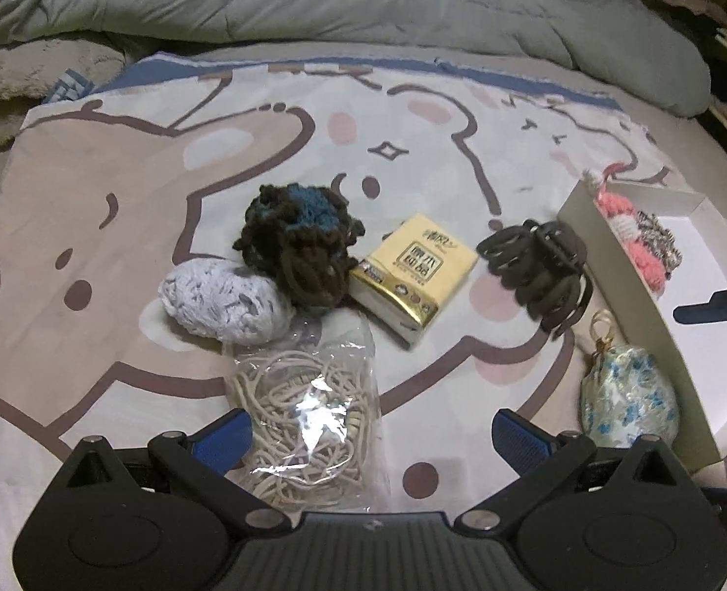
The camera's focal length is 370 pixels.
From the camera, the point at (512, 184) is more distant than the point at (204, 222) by 0.067 m.
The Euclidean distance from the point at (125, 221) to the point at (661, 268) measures 0.446 m.
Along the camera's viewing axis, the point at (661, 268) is 0.238 m out.
